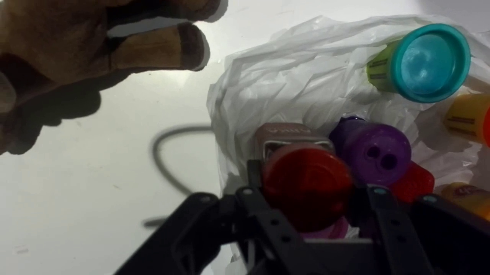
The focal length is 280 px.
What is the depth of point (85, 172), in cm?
24.3
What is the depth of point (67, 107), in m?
0.23
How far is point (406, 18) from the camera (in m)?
0.19
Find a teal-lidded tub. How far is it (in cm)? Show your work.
Pixel: (430, 63)
Endpoints: (404, 36), (439, 101)
Size in the image = √((439 - 404)² + (101 - 36)²) = 74 px
Actual size ≈ 5.0 cm
Distance from the camera = focal length · actual size / size in the image = 280 · 5.0 / 74 = 18.9 cm
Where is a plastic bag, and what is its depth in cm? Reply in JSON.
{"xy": [245, 103], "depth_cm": 19.5}
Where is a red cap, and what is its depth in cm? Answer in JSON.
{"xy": [313, 198], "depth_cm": 13.7}
